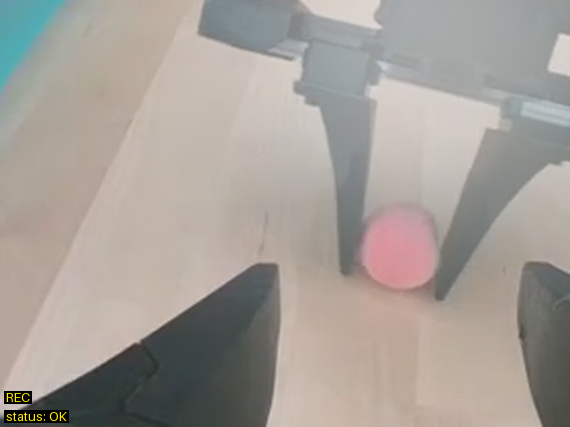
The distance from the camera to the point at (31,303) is 25.5 centimetres.
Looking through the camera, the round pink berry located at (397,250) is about 25.4 centimetres away.
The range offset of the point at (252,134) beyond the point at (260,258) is 4.7 centimetres.
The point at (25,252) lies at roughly 27.0 centimetres from the camera.
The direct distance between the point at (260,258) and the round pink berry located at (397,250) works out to 5.6 centimetres.
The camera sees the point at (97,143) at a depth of 31.1 centimetres.
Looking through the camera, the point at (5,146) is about 30.7 centimetres away.
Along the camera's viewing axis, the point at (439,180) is 30.6 centimetres out.
